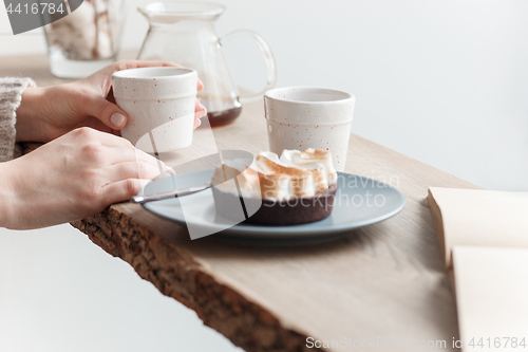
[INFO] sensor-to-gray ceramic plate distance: 0.616m
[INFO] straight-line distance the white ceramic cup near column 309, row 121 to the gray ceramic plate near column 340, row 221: 0.155m
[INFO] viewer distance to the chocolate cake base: 0.594m
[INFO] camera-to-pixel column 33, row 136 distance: 0.949m
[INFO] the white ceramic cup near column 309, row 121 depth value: 0.742m
